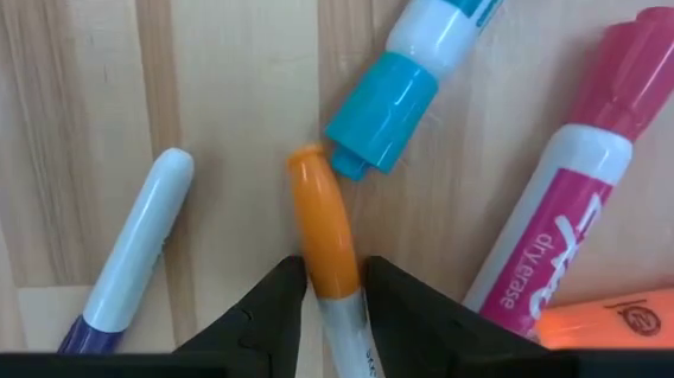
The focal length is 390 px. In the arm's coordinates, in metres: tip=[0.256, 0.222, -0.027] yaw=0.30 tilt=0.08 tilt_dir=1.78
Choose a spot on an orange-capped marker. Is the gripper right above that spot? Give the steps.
Orange-capped marker: at (323, 244)
Spot straight below the gripper: (333, 268)
Error right in the picture ~ -0.004 m
Error up in the picture ~ 0.016 m
Picture right, in the arm's axes = (cos(yaw), sin(yaw)) = (cos(0.30), sin(0.30)) = (0.955, 0.296)
Picture up, in the arm's axes = (-sin(yaw), cos(yaw)) = (-0.296, 0.955)
Move = error right * picture right + error up * picture up = -0.004 * (0.955, 0.296) + 0.016 * (-0.296, 0.955) = (-0.009, 0.014) m
Target = tip + move = (0.256, 0.222) + (-0.009, 0.014) = (0.247, 0.236) m
Distance to move = sqrt((-0.009)**2 + 0.014**2) = 0.017 m
Lined up (within 0.02 m)? 0.017 < 0.02, so yes
